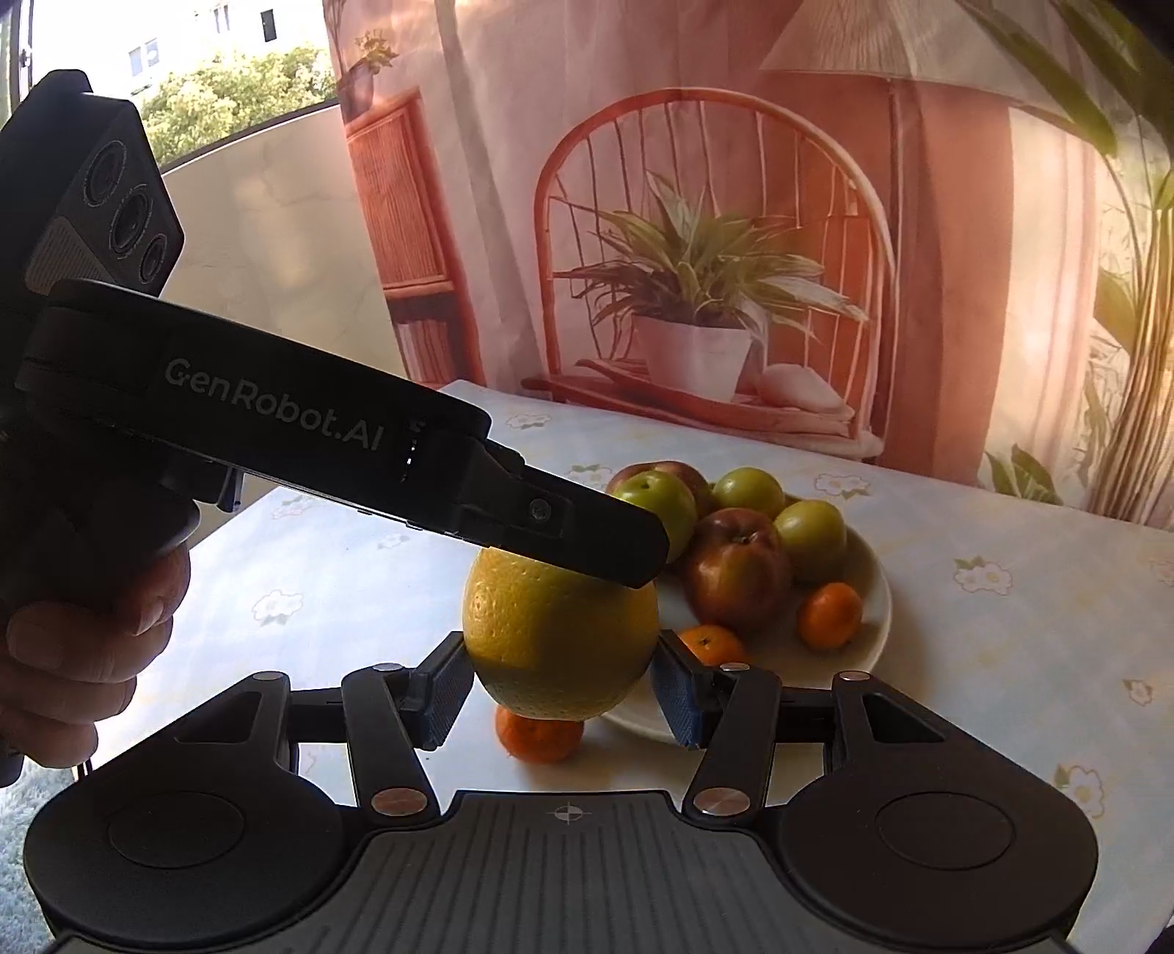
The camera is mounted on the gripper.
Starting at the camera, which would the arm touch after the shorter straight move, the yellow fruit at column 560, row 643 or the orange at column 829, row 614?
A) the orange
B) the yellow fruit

B)

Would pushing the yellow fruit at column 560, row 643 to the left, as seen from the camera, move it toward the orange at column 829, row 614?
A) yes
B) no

B)

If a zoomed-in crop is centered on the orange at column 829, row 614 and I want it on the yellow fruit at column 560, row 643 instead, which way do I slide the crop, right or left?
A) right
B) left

B)

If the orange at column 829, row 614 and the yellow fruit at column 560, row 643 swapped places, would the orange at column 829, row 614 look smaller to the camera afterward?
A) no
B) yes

A)

